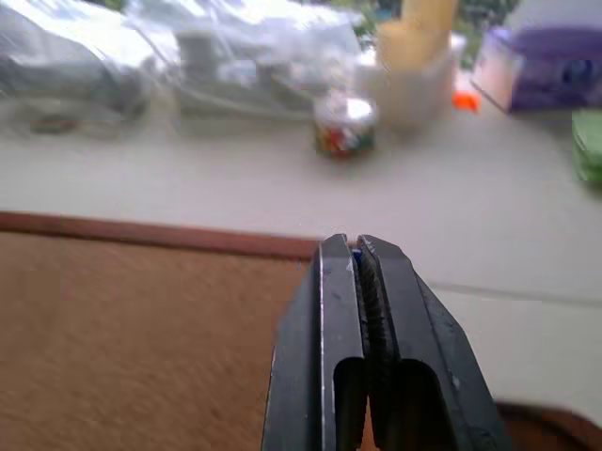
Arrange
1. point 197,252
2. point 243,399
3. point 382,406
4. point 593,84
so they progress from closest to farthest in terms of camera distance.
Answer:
point 382,406 < point 243,399 < point 197,252 < point 593,84

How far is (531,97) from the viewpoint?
433 mm

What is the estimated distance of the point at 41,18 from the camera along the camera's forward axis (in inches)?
15.52

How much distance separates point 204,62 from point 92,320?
303mm

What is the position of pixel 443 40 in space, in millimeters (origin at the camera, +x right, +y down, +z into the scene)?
(152, -190, 374)

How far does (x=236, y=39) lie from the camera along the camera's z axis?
1.317 ft

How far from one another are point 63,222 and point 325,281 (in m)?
0.300

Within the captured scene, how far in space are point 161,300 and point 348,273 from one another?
0.587ft

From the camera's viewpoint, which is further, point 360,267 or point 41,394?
point 41,394

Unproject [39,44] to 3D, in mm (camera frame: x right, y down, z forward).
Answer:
(-281, -198, 397)

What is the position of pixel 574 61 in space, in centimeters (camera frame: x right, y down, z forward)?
(31.3, -18.4, 40.8)

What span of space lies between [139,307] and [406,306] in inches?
7.61

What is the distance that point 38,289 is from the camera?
0.231m

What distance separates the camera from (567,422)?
0.552 ft

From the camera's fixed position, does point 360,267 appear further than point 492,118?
No

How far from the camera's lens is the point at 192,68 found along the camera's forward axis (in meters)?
0.406

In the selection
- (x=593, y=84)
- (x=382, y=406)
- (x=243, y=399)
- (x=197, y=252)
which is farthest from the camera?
(x=593, y=84)

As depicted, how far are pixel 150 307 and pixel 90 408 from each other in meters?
0.060

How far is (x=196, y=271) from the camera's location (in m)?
0.241

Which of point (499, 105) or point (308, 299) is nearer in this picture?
point (308, 299)

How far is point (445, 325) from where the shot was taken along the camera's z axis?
0.065m

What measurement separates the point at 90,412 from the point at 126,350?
0.108 feet

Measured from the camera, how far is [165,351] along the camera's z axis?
0.195 meters
